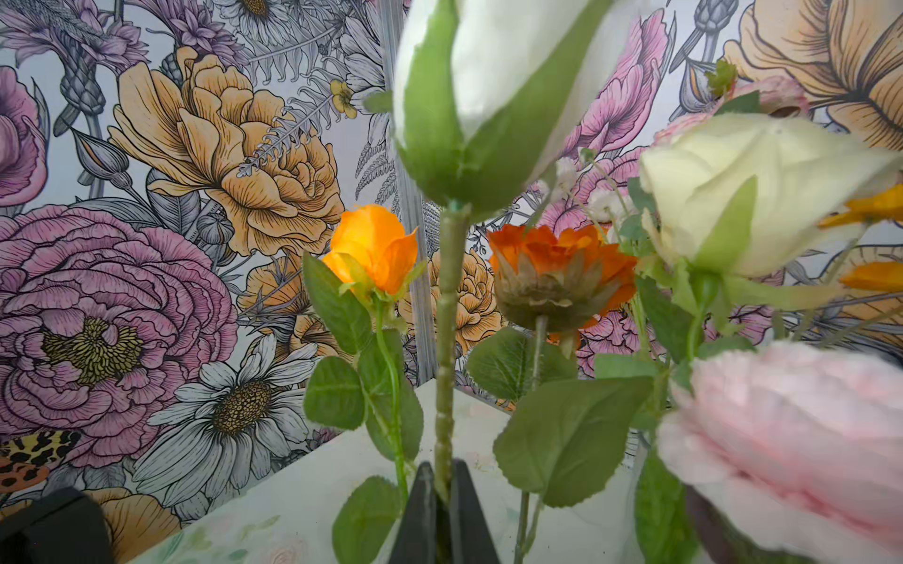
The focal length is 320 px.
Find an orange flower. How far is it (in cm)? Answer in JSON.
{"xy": [371, 241], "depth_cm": 18.7}
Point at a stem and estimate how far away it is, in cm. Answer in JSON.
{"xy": [449, 278], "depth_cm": 7.1}
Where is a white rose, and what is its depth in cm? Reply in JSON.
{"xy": [813, 169], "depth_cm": 10.3}
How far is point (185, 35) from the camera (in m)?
0.47
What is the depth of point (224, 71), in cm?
51.0
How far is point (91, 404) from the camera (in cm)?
45.8
